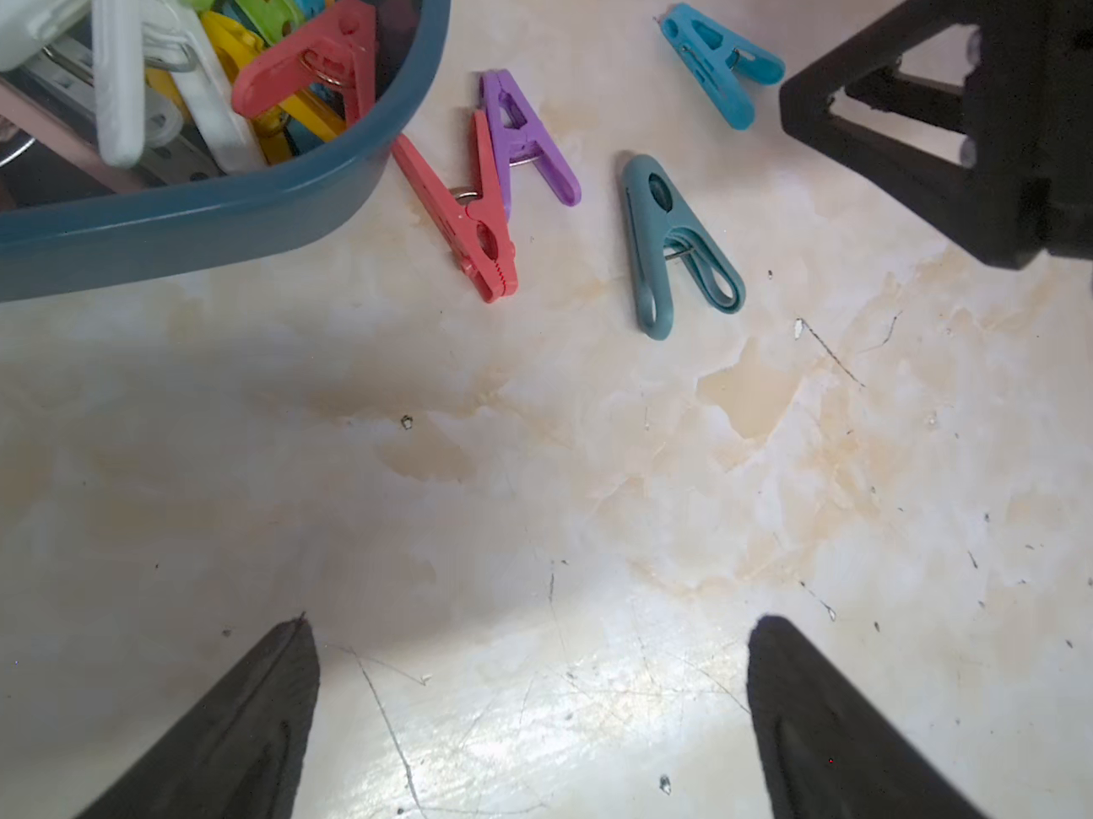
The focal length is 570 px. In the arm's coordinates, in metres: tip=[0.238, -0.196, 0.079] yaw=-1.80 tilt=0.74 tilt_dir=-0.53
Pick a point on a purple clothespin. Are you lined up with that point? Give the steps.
Purple clothespin: at (526, 144)
Spot straight below the gripper: (456, 590)
Gap right in the image ≈ 0.018 m
Gap up in the image ≈ 0.127 m
Image right, in the arm's axes = (cos(yaw), sin(yaw)) = (cos(-1.80), sin(-1.80)) = (-0.227, -0.974)
Image up, in the arm's axes = (-sin(yaw), cos(yaw)) = (0.974, -0.227)
Move = gap right × image right + gap up × image up = 0.018 × (-0.227, -0.974) + 0.127 × (0.974, -0.227) = (0.120, -0.046) m
Target = tip + move = (0.238, -0.196) + (0.120, -0.046) = (0.358, -0.242) m
Length of the move = √(0.120² + (-0.046)²) = 0.129 m
Lined up (within 0.02 m)? 0.129 ≥ 0.02, so no
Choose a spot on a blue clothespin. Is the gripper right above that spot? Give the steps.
Blue clothespin: at (711, 50)
Spot straight below the gripper: (456, 590)
Gap right in the image ≈ 0.090 m
Gap up in the image ≈ 0.175 m
Image right, in the arm's axes = (cos(yaw), sin(yaw)) = (cos(-1.80), sin(-1.80)) = (-0.227, -0.974)
Image up, in the arm's axes = (-sin(yaw), cos(yaw)) = (0.974, -0.227)
Move = gap right × image right + gap up × image up = 0.090 × (-0.227, -0.974) + 0.175 × (0.974, -0.227) = (0.150, -0.127) m
Target = tip + move = (0.238, -0.196) + (0.150, -0.127) = (0.388, -0.323) m
Length of the move = √(0.150² + (-0.127)²) = 0.197 m
Lined up (within 0.02 m)? 0.197 ≥ 0.02, so no
